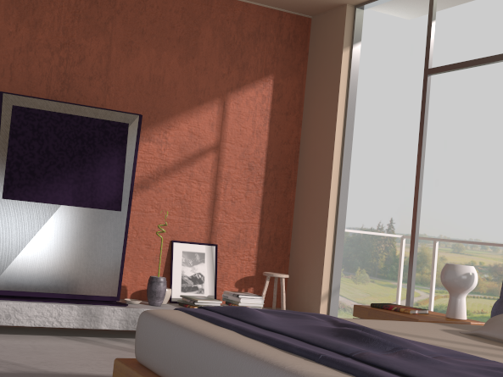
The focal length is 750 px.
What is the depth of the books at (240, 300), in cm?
664.4
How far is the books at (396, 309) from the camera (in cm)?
492.4
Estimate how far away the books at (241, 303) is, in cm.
664.2
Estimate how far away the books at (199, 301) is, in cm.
649.7
